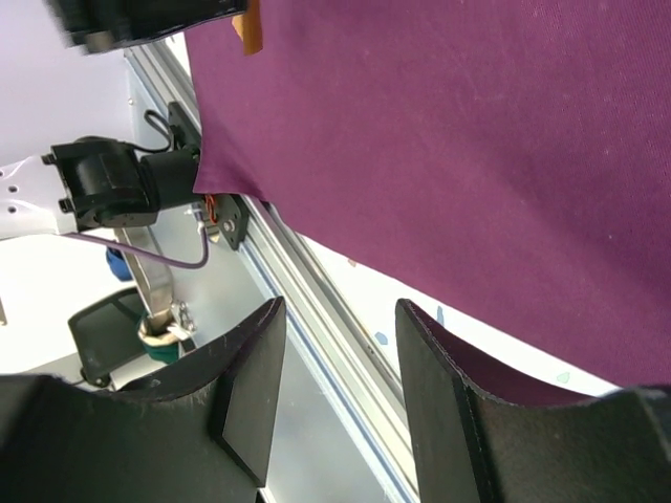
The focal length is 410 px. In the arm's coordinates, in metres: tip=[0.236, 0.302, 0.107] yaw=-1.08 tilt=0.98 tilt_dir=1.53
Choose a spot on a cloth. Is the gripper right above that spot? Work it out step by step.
Cloth: at (472, 147)
Spot straight below the gripper: (492, 244)
Gap right in the picture ≈ -0.017 m
Gap up in the picture ≈ 0.044 m
Picture right, in the arm's axes = (cos(yaw), sin(yaw)) = (cos(-1.08), sin(-1.08)) = (0.471, -0.882)
Picture up, in the arm's axes = (-sin(yaw), cos(yaw)) = (0.882, 0.471)
Move = gap right × picture right + gap up × picture up = -0.017 × (0.471, -0.882) + 0.044 × (0.882, 0.471) = (0.031, 0.036) m
New position = tip + move = (0.236, 0.302) + (0.031, 0.036) = (0.267, 0.338) m
Distance to move = √(0.031² + 0.036²) = 0.048 m
Lined up (within 0.02 m)? 0.048 ≥ 0.02, so no
